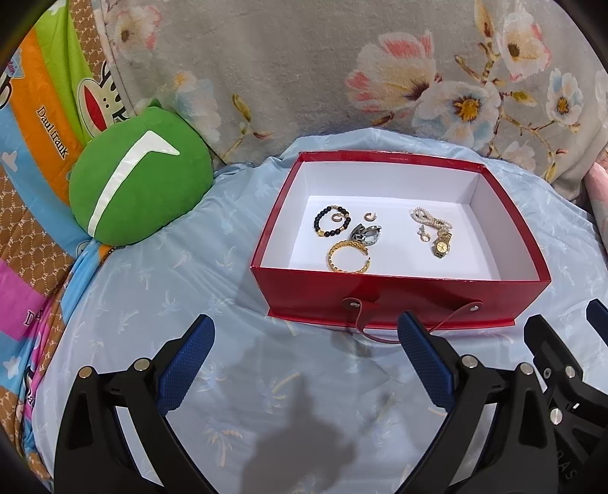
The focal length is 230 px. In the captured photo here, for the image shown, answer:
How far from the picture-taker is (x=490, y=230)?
0.939ft

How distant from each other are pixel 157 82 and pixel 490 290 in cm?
67.7

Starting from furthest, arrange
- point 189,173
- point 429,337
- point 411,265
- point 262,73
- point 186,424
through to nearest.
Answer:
1. point 189,173
2. point 262,73
3. point 411,265
4. point 186,424
5. point 429,337

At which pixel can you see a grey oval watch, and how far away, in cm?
(366, 234), 33.5 cm

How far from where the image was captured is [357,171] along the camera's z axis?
0.368 metres

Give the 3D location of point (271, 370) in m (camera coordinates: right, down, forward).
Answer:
(-0.033, 0.130, 0.219)

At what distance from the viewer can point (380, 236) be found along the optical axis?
13.09 inches

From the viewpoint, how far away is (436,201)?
14.63 inches

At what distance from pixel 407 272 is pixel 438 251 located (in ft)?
0.200

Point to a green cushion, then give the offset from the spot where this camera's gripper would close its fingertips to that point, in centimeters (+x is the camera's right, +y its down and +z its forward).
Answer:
(141, 186), offset (-32.8, -15.6, 24.8)

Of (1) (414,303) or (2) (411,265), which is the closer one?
(1) (414,303)

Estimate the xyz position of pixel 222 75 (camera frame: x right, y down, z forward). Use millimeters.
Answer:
(-158, -335, 345)

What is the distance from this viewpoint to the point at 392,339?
218 mm

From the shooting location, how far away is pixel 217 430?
0.561ft

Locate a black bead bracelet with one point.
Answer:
[331, 226]

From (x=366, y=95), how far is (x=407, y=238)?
0.935 feet

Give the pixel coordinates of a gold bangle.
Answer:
(348, 257)

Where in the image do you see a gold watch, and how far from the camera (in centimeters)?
(441, 246), 29.2 centimeters

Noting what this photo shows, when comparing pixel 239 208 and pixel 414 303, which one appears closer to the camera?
pixel 414 303

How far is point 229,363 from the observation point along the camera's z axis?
22.7 centimetres

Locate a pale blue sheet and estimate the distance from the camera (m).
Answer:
(160, 304), 0.294 m

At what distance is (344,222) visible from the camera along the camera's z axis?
35.6 cm

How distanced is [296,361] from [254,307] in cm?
8.9
